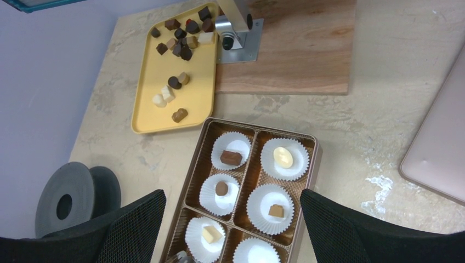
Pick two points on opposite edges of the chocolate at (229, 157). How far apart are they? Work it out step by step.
Actual span ≈ 3.9 cm
Edge pixels: (220, 156), (241, 160)
Span in the image = √((241 − 220)² + (160 − 156)²) = 21 px
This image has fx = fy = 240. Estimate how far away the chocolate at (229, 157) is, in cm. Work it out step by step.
Depth = focal length × actual span ÷ span in the image = 240 × 3.9 ÷ 21 = 44.6 cm
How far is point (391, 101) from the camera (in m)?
0.356
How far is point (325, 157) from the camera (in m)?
0.376
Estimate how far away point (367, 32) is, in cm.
40.2
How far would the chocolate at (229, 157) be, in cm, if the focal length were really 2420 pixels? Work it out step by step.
Depth = focal length × actual span ÷ span in the image = 2420 × 3.9 ÷ 21 = 449.4 cm
